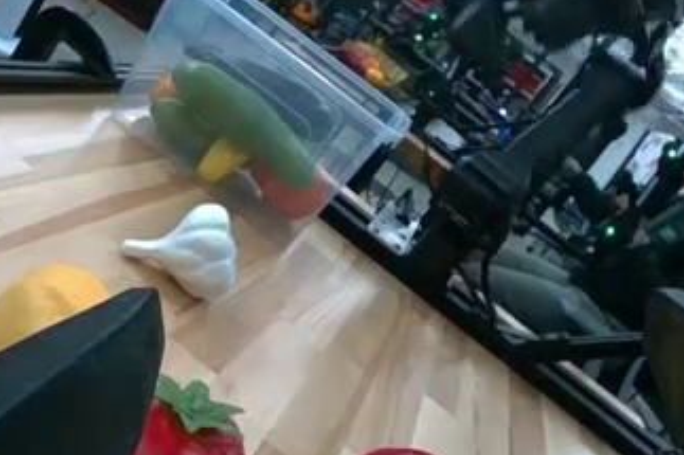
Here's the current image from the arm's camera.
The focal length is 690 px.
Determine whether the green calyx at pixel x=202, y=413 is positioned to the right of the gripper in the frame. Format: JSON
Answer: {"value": false}
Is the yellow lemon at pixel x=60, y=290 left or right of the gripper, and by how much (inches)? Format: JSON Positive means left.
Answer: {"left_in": 5.5}
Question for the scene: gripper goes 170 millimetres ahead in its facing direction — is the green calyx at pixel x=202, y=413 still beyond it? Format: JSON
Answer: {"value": false}
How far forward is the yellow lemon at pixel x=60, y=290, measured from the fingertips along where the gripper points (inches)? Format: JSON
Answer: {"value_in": 7.0}
